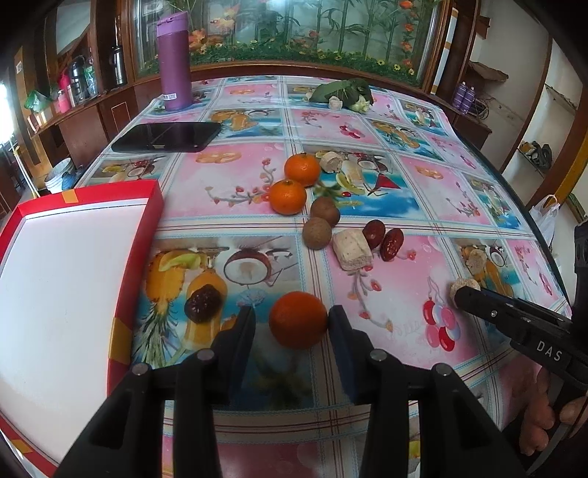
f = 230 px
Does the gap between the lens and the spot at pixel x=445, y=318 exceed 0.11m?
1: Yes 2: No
1: Yes
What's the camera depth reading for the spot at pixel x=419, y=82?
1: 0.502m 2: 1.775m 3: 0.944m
3: 0.944m
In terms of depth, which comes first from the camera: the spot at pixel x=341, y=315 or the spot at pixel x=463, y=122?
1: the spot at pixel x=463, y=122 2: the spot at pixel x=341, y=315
2: the spot at pixel x=341, y=315
